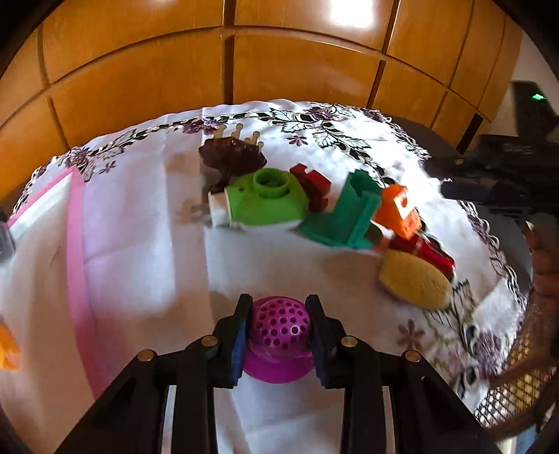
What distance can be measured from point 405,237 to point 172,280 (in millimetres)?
181

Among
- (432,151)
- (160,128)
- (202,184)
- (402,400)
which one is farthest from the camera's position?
(432,151)

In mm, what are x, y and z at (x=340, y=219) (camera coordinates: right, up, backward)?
(49, 19, -161)

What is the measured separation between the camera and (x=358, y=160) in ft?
0.863

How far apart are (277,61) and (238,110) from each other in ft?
0.522

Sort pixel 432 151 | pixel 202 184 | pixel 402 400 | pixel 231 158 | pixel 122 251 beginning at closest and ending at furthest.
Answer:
pixel 402 400 < pixel 122 251 < pixel 231 158 < pixel 202 184 < pixel 432 151

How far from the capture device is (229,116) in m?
0.295

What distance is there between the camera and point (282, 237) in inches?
6.88

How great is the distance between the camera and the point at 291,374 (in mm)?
104

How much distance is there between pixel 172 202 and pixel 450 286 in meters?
0.256

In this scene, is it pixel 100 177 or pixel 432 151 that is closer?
pixel 100 177

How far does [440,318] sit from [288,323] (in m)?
0.152

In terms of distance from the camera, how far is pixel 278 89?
0.381m

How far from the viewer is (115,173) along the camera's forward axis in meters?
0.197

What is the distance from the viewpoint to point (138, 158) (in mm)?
216

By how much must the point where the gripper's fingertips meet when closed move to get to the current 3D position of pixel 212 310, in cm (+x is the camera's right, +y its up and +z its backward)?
(-4.2, -0.8, -0.1)

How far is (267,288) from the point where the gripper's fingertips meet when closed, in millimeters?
18

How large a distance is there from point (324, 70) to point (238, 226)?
1.473ft

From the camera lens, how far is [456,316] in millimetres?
141

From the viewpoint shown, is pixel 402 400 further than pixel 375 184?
No

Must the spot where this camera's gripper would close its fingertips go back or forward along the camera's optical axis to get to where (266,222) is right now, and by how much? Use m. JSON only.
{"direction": "forward", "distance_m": 0.027}

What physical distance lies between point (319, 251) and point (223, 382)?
12.9 cm

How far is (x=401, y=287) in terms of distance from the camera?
0.138 metres

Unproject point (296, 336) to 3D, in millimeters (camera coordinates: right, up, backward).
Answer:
(8, -40, -87)

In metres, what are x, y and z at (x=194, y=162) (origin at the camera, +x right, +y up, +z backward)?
(-0.094, 0.093, -0.218)

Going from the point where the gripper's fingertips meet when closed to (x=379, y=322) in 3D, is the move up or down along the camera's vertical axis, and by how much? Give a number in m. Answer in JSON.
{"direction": "down", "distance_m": 0.023}

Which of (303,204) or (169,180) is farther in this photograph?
(169,180)
